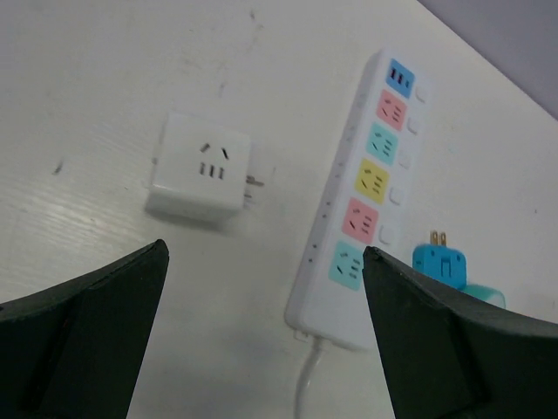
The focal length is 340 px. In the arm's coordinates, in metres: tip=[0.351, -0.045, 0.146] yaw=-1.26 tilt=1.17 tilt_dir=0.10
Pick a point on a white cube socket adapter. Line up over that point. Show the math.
White cube socket adapter: pixel (200, 170)
Spot straight below the gripper: (193, 269)
Error right in the image ≈ -0.014 m (measured in the arm's xy plane; from this camera angle, the point appears right of the landing spot)
Error up in the image ≈ 0.059 m
Image right, in the arm's axes = (cos(yaw), sin(yaw)) = (cos(-1.26), sin(-1.26)) = (0.306, -0.952)
Image up, in the arm's axes = (-sin(yaw), cos(yaw)) = (0.952, 0.306)
Move = error right × image right + error up × image up = -0.014 × (0.306, -0.952) + 0.059 × (0.952, 0.306) = (0.052, 0.031) m
New position = tip + move = (0.351, -0.045) + (0.052, 0.031) = (0.403, -0.014) m
Length of the move = √(0.052² + 0.031²) = 0.061 m
Lined up to begin with (within 0.02 m)? 0.061 ≥ 0.02, so no
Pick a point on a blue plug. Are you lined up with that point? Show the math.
Blue plug: pixel (440, 262)
Spot straight below the gripper: (193, 269)
Error right in the image ≈ 0.254 m
Error up in the image ≈ 0.017 m
Image right, in the arm's axes = (cos(yaw), sin(yaw)) = (cos(-1.26), sin(-1.26)) = (0.306, -0.952)
Image up, in the arm's axes = (-sin(yaw), cos(yaw)) = (0.952, 0.306)
Move = error right × image right + error up × image up = 0.254 × (0.306, -0.952) + 0.017 × (0.952, 0.306) = (0.094, -0.237) m
New position = tip + move = (0.351, -0.045) + (0.094, -0.237) = (0.445, -0.282) m
Length of the move = √(0.094² + (-0.237)²) = 0.255 m
Lined up (within 0.02 m)? 0.255 ≥ 0.02, so no
